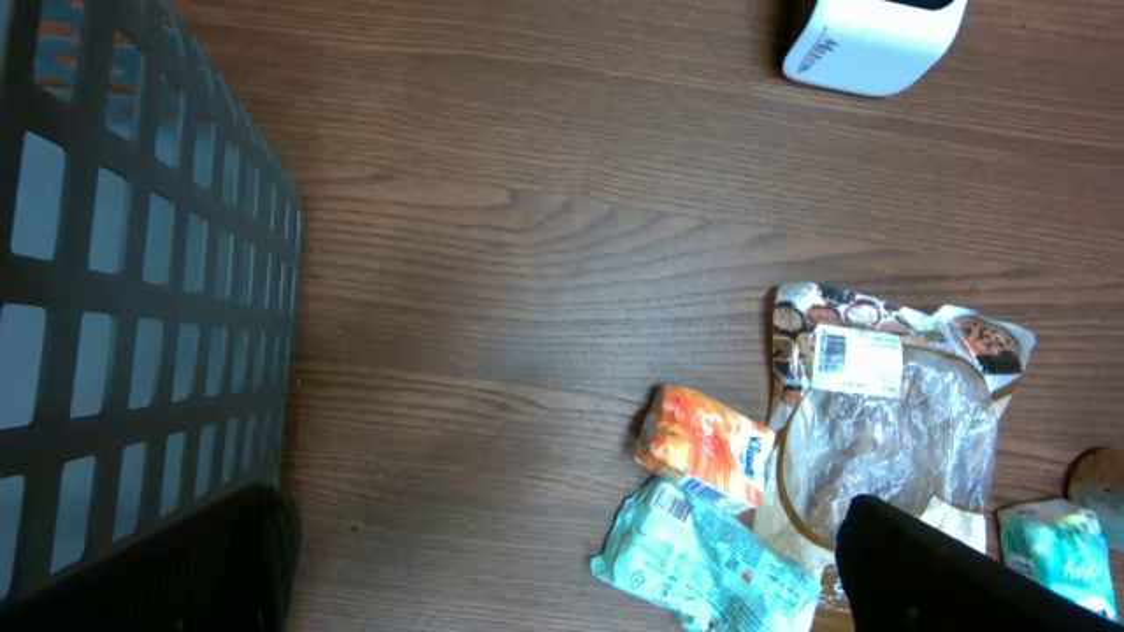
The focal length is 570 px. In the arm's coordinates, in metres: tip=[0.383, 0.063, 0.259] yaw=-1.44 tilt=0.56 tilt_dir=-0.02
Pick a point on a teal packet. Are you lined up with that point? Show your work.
Teal packet: pixel (685, 559)
Going straight down, the gripper lands at: (520, 411)
Error right in the image: about 0.101 m
Error up in the image: about -0.087 m
Image right, in the arm's axes = (cos(yaw), sin(yaw)) = (cos(-1.44), sin(-1.44)) = (0.130, -0.991)
Image up, in the arm's axes = (-sin(yaw), cos(yaw)) = (0.991, 0.130)
Move = error right * image right + error up * image up = 0.101 * (0.130, -0.991) + (-0.087) * (0.991, 0.130) = (-0.073, -0.111) m
Goal = tip + move = (0.383, 0.063) + (-0.073, -0.111) = (0.310, -0.048) m
Distance to move = sqrt((-0.073)^2 + (-0.111)^2) = 0.133 m
Lined up (within 0.02 m)? 0.133 >= 0.02, so no
